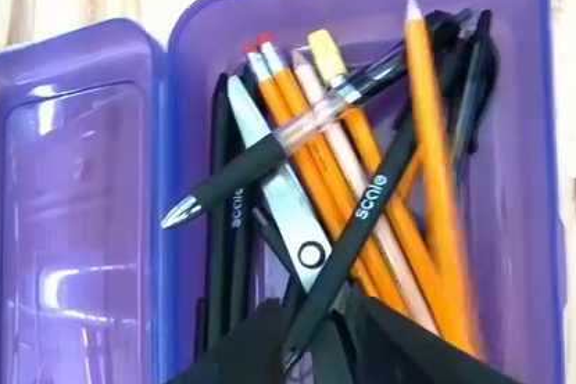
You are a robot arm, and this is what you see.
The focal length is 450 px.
you're the gripper. is the scissors at <297, 236> less than 30 mm from your fingertips? Answer yes or no.
=> No
